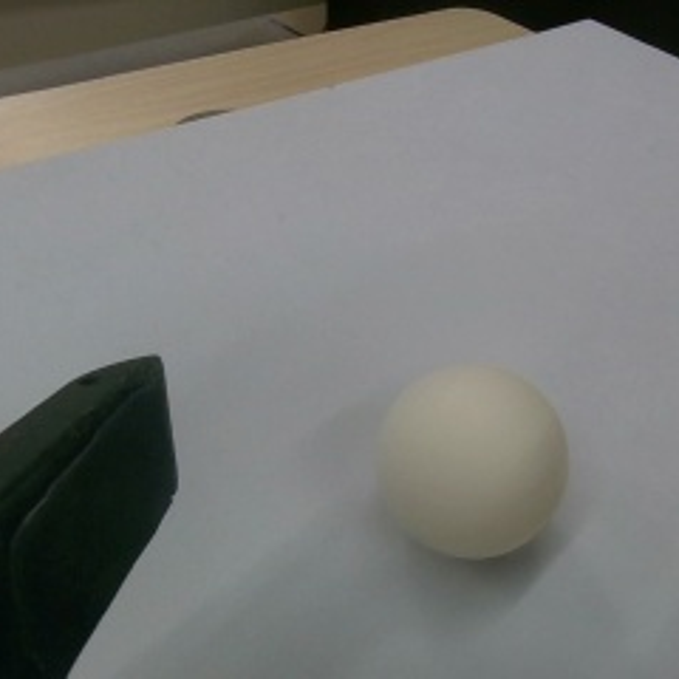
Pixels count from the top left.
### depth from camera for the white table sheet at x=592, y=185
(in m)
Its depth is about 0.243 metres.

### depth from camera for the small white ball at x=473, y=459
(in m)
Its depth is about 0.111 metres.

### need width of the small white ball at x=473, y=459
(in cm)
About 3.6 centimetres, judging by the image.

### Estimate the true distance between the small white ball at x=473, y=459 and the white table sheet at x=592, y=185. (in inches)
Around 6.6 inches.

